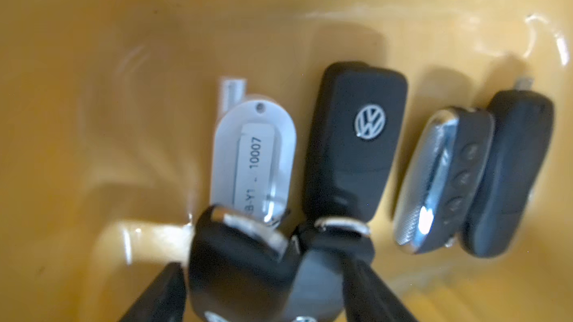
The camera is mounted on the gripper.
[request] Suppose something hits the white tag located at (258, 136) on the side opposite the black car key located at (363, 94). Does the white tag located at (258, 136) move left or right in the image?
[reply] right
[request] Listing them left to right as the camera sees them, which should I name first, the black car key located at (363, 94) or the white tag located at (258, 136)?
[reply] the white tag
